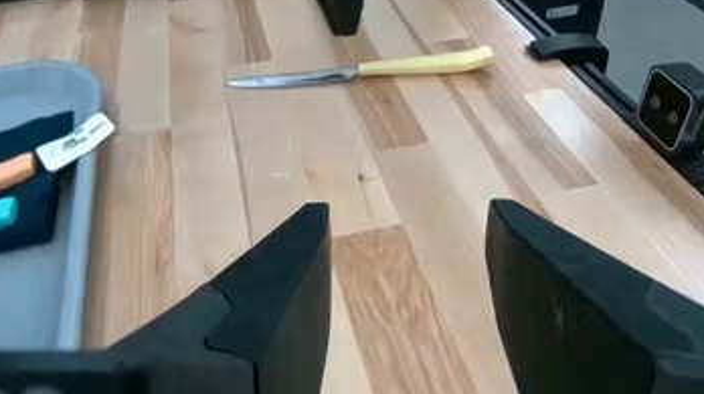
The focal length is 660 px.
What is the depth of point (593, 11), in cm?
87.3
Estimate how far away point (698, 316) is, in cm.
6.7
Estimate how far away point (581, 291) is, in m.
0.073
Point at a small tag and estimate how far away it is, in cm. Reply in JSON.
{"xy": [81, 142], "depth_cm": 43.0}
